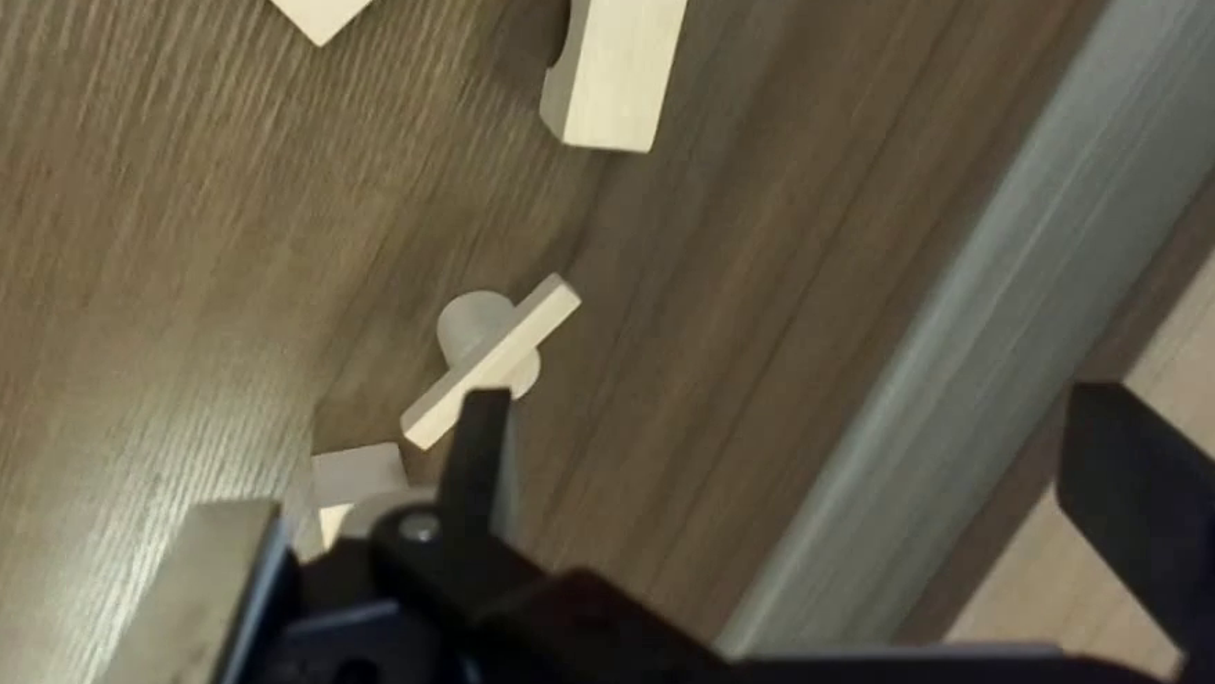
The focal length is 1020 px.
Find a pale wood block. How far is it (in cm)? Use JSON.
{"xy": [548, 306], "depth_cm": 33.8}
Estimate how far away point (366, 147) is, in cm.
31.1
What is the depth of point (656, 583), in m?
0.448
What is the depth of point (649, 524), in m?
0.428
